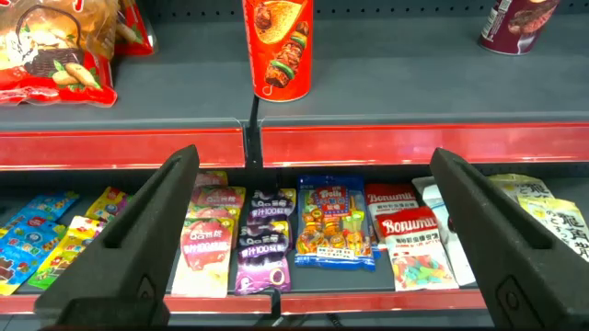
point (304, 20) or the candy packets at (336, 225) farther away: candy packets at (336, 225)
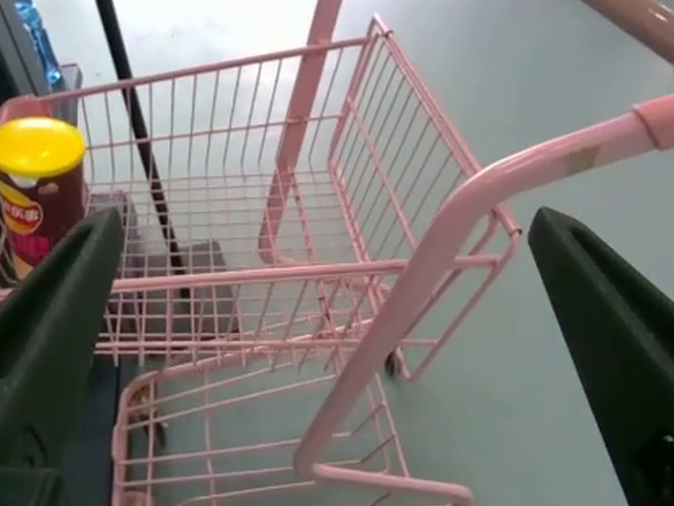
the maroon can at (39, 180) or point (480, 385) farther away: point (480, 385)
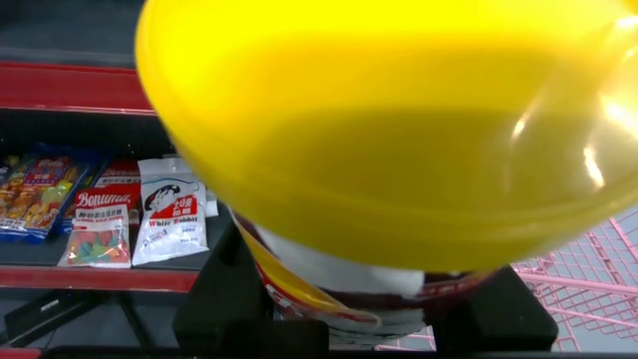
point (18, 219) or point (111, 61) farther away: point (18, 219)
